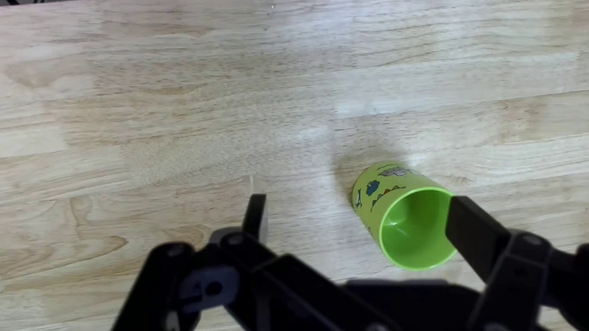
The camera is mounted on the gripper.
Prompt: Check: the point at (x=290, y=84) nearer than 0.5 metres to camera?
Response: Yes

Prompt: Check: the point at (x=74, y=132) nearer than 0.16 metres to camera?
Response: No

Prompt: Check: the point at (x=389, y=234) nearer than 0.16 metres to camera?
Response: No

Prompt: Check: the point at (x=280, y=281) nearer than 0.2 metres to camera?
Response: Yes

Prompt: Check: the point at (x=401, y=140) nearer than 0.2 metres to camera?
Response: No

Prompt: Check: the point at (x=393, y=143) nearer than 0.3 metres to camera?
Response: No

